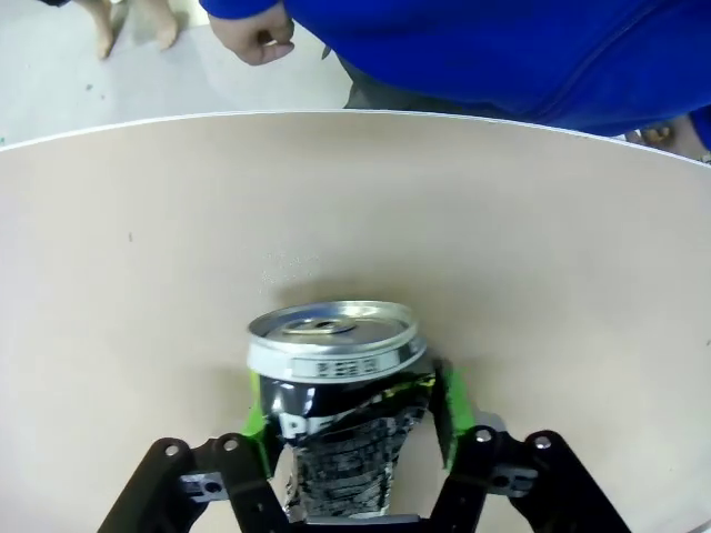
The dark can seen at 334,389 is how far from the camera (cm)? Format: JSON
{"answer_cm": 10.5}
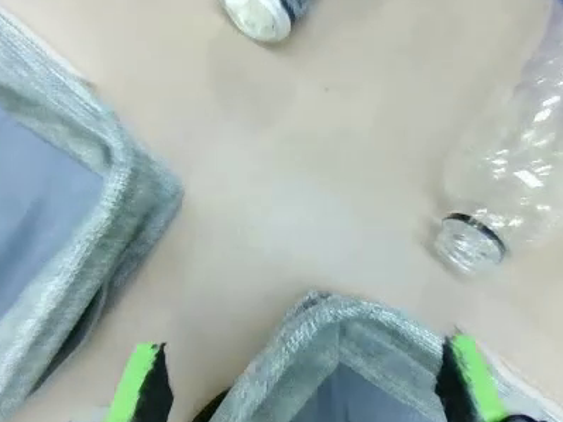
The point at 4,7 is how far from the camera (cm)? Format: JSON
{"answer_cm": 30.4}
